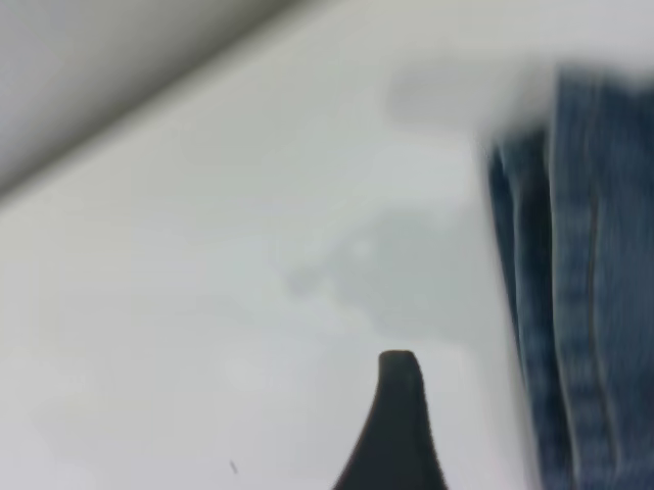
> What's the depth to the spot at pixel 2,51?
It's 0.319 meters away.
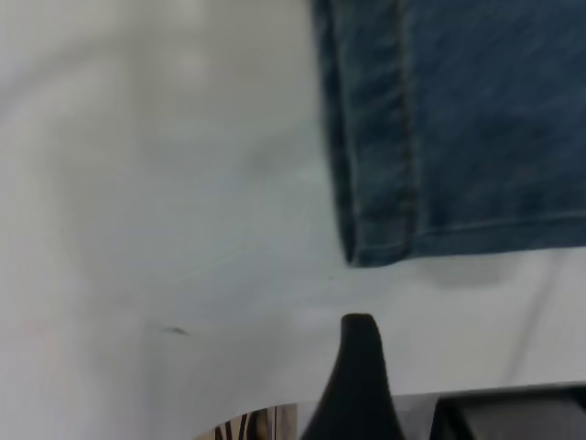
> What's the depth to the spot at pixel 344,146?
It's 0.139 meters away.
